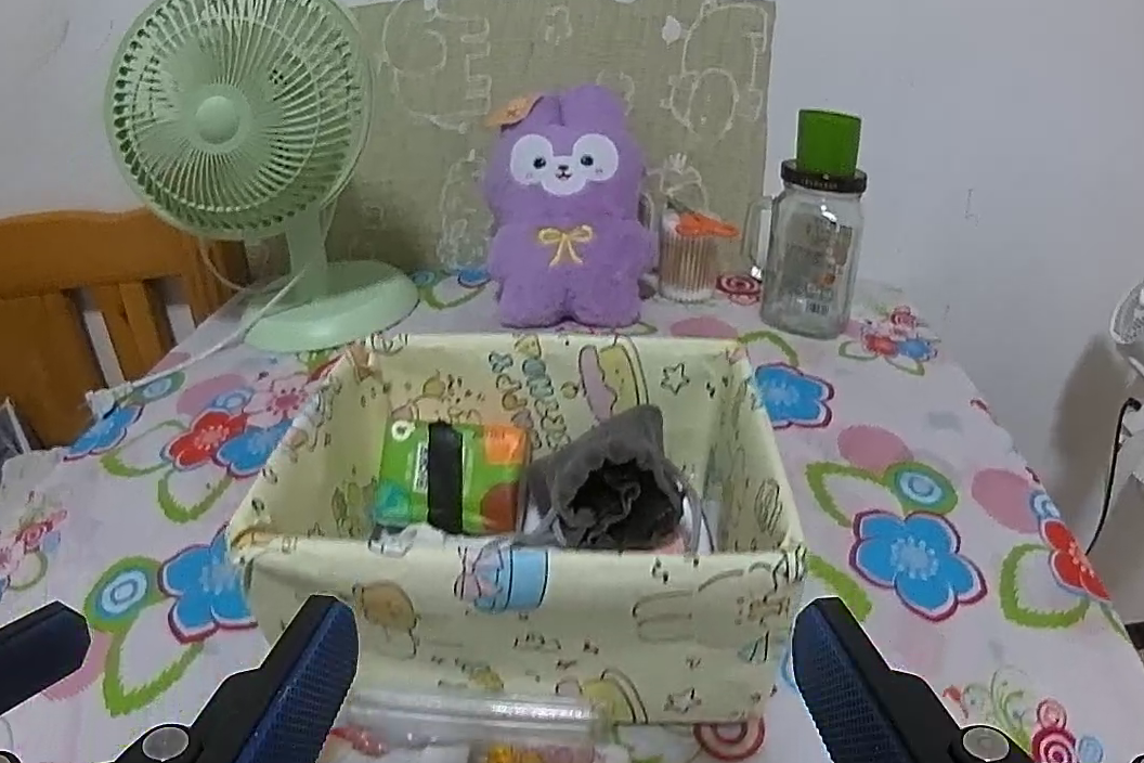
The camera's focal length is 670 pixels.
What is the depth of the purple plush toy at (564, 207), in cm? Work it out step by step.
Real size: about 12.7 cm
Edge pixels: (490, 209), (641, 205)
Apparent size = sqrt((641 - 490)^2 + (209 - 205)^2) = 151 px
Distance = focal length * real size / apparent size = 670 * 12.7 / 151 = 56.4 cm
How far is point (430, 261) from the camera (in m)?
0.67
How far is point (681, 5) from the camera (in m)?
0.51
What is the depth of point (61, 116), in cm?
57.2
